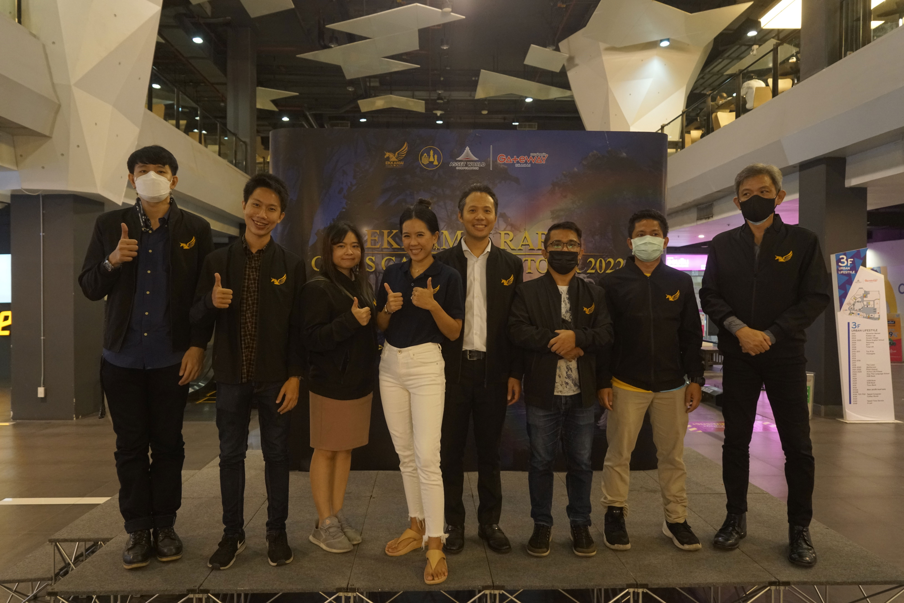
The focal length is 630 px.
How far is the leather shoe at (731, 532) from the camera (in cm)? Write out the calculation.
Edge pixels: (746, 511), (724, 549)
Real size across the view ~ 21.5 cm
Apparent size = sqrt((746 - 724)**2 + (549 - 511)**2) = 44 px
Depth = focal length * real size / apparent size = 630 * 21.5 / 44 = 307.8 cm
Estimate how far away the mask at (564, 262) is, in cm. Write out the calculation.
Edge pixels: (547, 262), (578, 262)
Real size across the view ~ 14.3 cm
Apparent size = 578 - 547 = 31 px
Depth = focal length * real size / apparent size = 630 * 14.3 / 31 = 290.6 cm
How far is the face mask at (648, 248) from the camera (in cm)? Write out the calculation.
Edge pixels: (632, 248), (664, 248)
Real size across the view ~ 15.3 cm
Apparent size = 664 - 632 = 32 px
Depth = focal length * real size / apparent size = 630 * 15.3 / 32 = 301.2 cm
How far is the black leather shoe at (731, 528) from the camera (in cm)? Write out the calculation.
Edge pixels: (746, 511), (724, 549)
Real size across the view ~ 21.4 cm
Apparent size = sqrt((746 - 724)**2 + (549 - 511)**2) = 44 px
Depth = focal length * real size / apparent size = 630 * 21.4 / 44 = 306.4 cm
